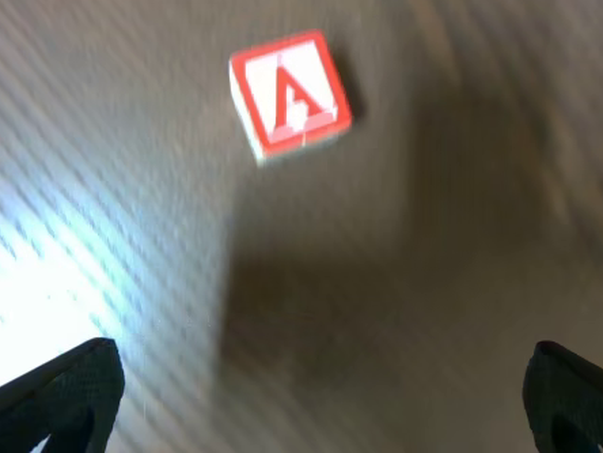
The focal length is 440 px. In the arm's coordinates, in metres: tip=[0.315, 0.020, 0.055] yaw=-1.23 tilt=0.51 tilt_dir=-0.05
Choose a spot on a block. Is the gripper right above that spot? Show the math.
Block: at (287, 90)
Going straight down, the gripper lands at: (279, 305)
Gap right in the picture ≈ -0.002 m
Gap up in the picture ≈ 0.069 m
Picture right, in the arm's axes = (cos(yaw), sin(yaw)) = (cos(-1.23), sin(-1.23)) = (0.334, -0.942)
Picture up, in the arm's axes = (-sin(yaw), cos(yaw)) = (0.942, 0.334)
Move = gap right × picture right + gap up × picture up = -0.002 × (0.334, -0.942) + 0.069 × (0.942, 0.334) = (0.064, 0.025) m
New position = tip + move = (0.315, 0.020) + (0.064, 0.025) = (0.379, 0.045) m
Distance to move = √(0.064² + 0.025²) = 0.069 m
Lined up (within 0.02 m)? 0.069 ≥ 0.02, so no
